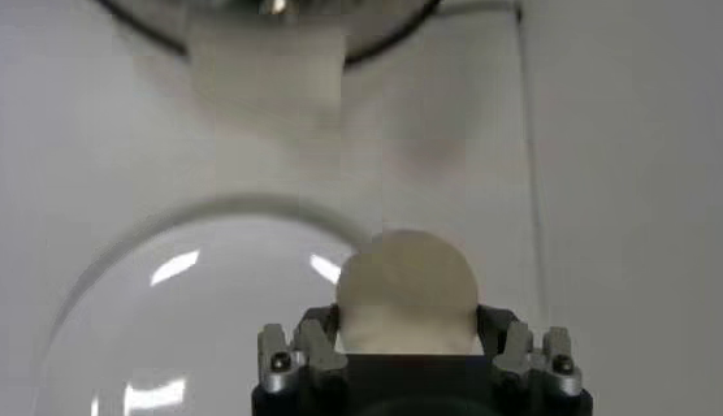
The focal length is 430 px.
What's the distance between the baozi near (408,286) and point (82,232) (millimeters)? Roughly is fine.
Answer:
310
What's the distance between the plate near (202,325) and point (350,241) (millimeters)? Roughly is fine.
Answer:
151
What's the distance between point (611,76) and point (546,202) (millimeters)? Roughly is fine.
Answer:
143
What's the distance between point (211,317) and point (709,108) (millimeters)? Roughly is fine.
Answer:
422
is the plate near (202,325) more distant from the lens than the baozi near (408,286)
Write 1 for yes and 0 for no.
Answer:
1
